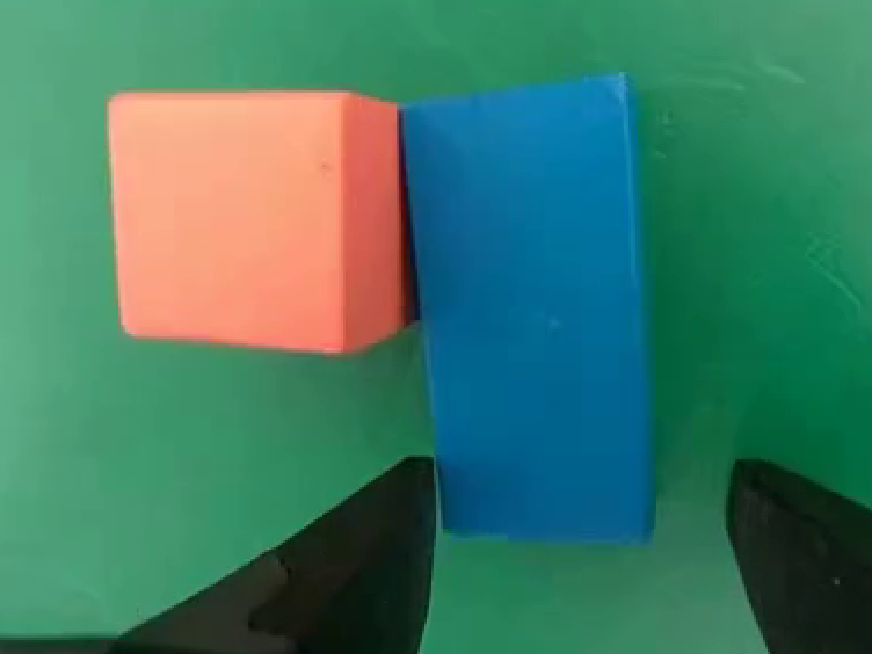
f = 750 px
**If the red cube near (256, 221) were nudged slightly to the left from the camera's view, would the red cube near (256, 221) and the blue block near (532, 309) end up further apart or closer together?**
further apart

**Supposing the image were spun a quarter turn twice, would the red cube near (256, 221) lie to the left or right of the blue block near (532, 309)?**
right

